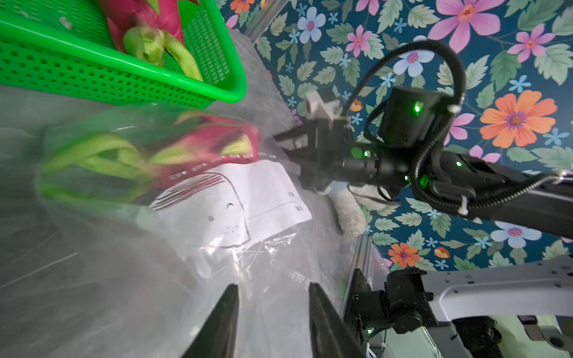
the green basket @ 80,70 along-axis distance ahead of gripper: 0.144 m
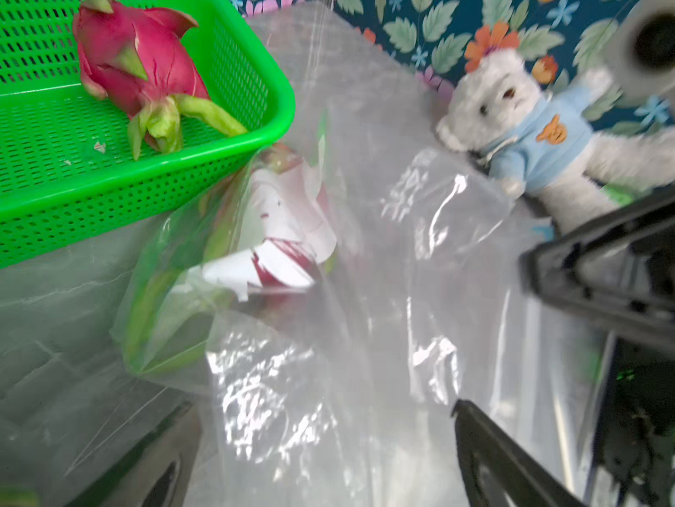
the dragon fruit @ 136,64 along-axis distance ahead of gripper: 0.227 m
